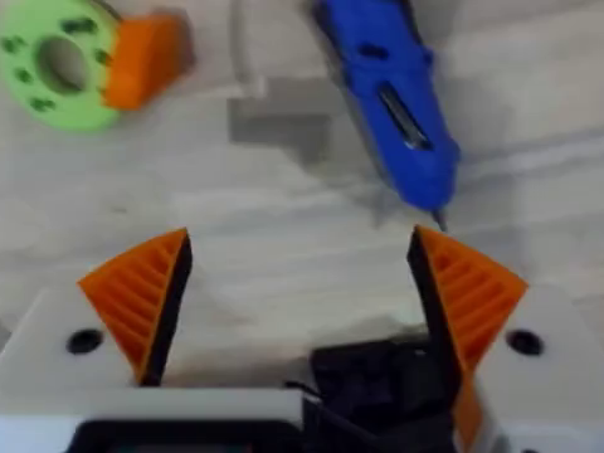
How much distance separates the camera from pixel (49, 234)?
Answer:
The depth is 38 cm.
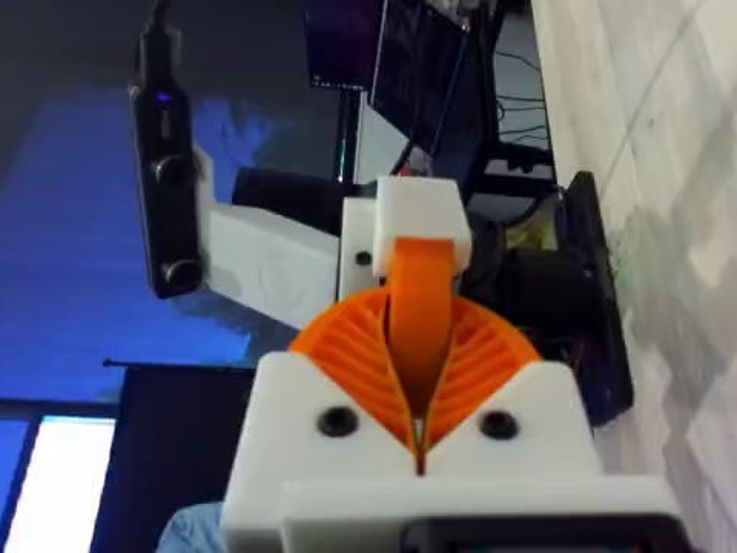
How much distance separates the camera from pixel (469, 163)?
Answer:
The depth is 82 cm.
